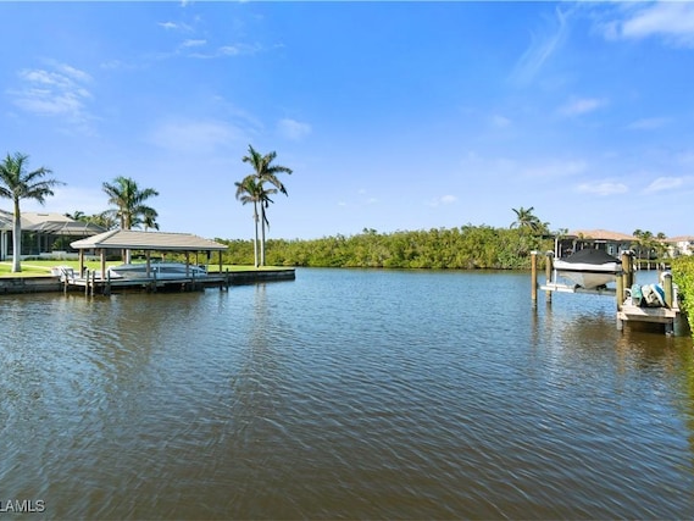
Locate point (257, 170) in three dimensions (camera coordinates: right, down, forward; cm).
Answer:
(-851, -864, 4038)

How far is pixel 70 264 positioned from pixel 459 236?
51.0m

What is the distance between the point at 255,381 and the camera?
8136mm

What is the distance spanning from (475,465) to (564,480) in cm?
95

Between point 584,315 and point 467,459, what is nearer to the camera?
point 467,459

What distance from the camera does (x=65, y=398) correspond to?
280 inches

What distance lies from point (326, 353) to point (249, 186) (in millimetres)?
32403

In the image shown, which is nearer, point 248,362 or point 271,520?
point 271,520

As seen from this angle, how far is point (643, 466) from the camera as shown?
16.1 feet

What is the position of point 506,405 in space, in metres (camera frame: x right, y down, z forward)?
(2.62, 2.37, 6.85)

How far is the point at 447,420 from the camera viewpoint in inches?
247

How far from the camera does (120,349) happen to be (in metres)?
10.5

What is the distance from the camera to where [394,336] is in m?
12.5

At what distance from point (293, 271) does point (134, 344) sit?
27280 millimetres

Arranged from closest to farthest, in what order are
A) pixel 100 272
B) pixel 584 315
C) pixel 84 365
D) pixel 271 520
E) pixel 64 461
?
1. pixel 271 520
2. pixel 64 461
3. pixel 84 365
4. pixel 584 315
5. pixel 100 272

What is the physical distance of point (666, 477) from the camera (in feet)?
15.3

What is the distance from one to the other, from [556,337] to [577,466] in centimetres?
828

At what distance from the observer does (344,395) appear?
728 cm

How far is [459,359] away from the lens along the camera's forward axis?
9754 mm

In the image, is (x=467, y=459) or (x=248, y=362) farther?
(x=248, y=362)

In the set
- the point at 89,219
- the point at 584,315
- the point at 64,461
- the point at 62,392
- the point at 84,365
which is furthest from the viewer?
the point at 89,219

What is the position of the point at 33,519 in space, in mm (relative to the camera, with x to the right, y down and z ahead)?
(-2966, 2449, 4011)

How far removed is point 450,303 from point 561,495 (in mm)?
16494
